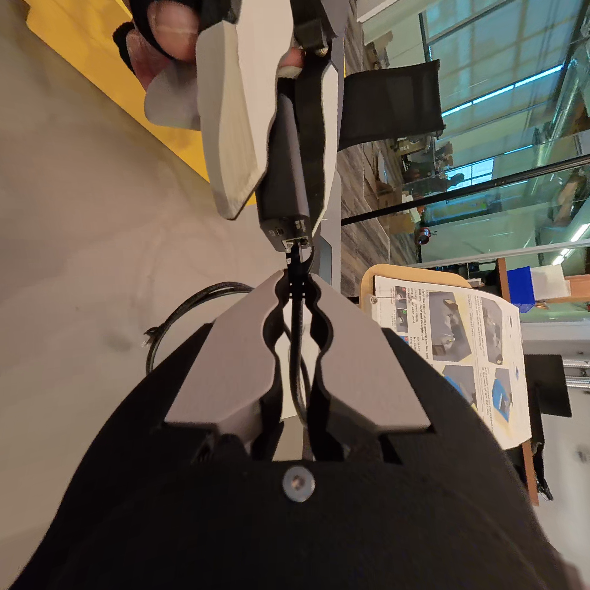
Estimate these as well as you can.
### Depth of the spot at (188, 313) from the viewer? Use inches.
Roughly 13.7 in.

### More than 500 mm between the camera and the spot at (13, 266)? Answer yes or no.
no

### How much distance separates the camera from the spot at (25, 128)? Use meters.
0.231 m, roughly.

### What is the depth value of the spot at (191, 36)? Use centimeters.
Maybe 9.6 cm.

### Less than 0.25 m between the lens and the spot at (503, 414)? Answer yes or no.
no

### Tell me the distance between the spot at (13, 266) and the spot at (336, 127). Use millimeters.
I'd say 268 mm.

